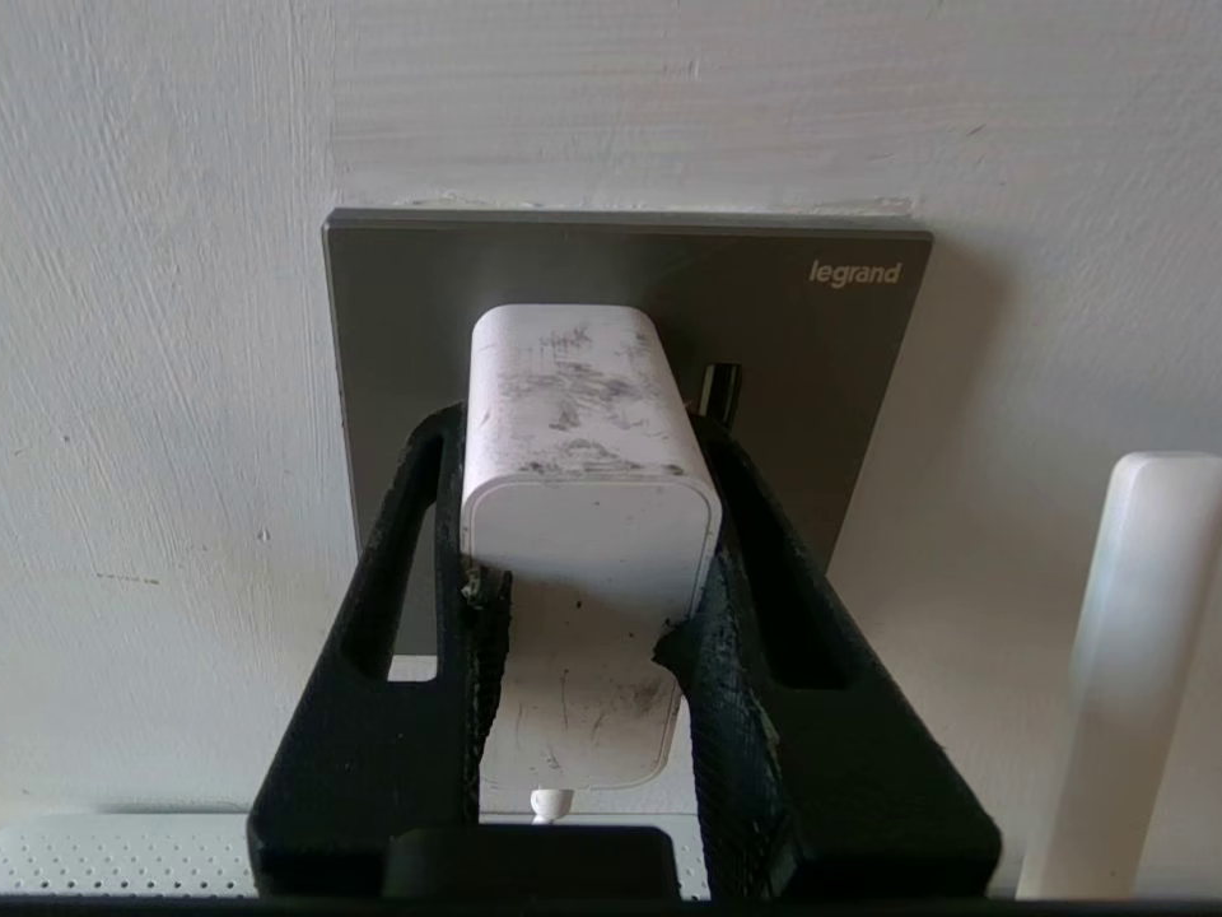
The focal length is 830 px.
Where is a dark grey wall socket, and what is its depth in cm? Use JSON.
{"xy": [778, 297], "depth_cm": 12.2}
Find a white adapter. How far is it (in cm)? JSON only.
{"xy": [591, 513], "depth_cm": 9.5}
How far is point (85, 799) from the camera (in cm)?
21.2
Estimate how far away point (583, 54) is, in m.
0.114
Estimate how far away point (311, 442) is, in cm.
15.1
